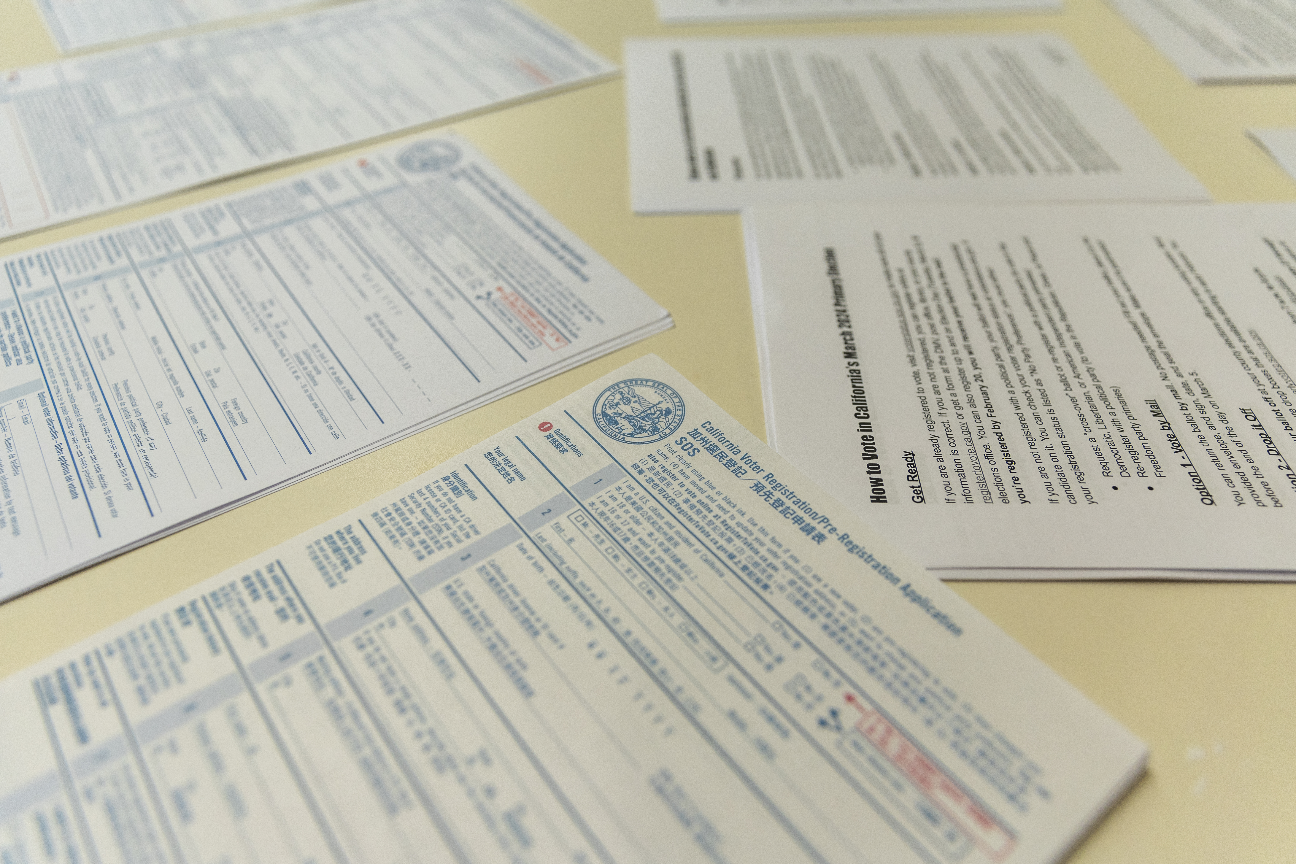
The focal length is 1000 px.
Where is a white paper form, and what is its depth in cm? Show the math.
Pixel: (883, 124)
Edge pixels: (630, 113), (1201, 187)
Apparent size = √((1201 − 630)² + (187 − 113)²) = 576 px
Real size ≈ 28.0 cm
Distance from the camera = focal length × real size ÷ apparent size = 1000 × 28.0 ÷ 576 = 48.6 cm
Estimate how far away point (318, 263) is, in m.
0.40
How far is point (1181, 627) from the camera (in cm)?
29.2
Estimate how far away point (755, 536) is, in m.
0.30
